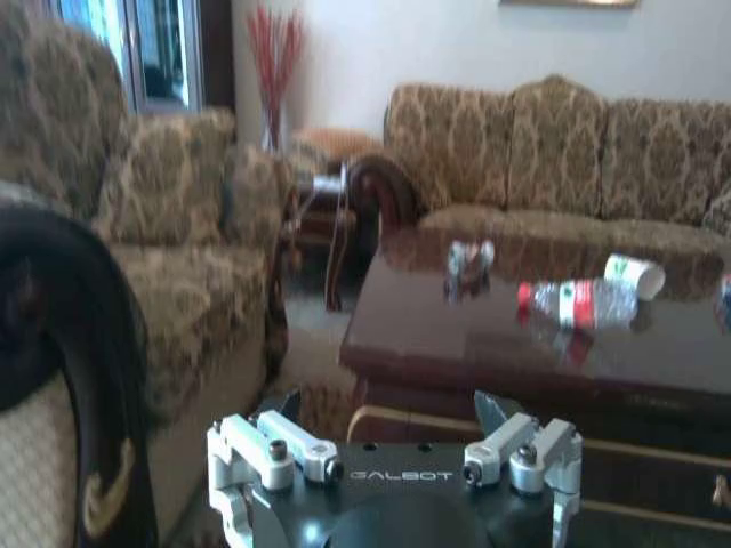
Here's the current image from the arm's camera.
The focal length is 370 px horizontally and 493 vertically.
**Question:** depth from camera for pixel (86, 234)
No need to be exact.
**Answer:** 593 millimeters

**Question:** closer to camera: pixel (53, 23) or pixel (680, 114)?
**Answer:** pixel (53, 23)

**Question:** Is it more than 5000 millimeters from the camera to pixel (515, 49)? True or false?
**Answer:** false

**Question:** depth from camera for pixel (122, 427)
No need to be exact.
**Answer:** 687 millimeters

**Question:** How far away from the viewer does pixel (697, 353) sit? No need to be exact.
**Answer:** 646 millimeters

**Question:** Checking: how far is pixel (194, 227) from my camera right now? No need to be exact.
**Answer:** 1171 millimeters

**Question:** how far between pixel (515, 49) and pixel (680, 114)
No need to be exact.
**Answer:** 948 millimeters

